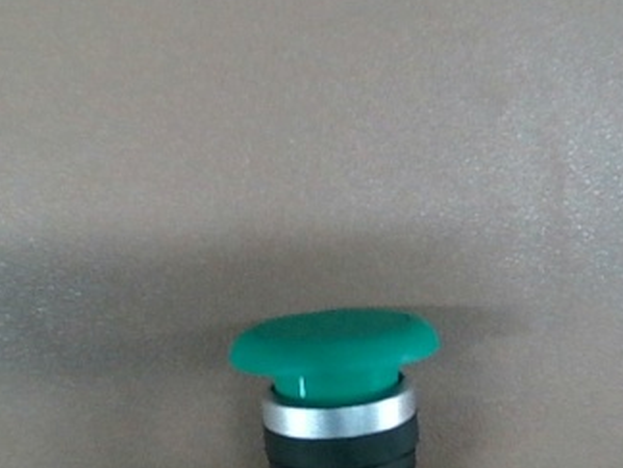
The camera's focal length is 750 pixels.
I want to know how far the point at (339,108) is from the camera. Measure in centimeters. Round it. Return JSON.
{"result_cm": 16}

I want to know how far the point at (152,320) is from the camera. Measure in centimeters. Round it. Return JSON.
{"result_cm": 16}

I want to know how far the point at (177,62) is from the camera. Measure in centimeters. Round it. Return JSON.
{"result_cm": 16}

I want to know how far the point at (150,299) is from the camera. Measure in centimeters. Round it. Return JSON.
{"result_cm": 16}

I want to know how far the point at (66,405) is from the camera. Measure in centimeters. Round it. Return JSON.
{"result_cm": 16}

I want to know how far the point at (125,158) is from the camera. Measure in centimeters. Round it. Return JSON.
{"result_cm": 16}

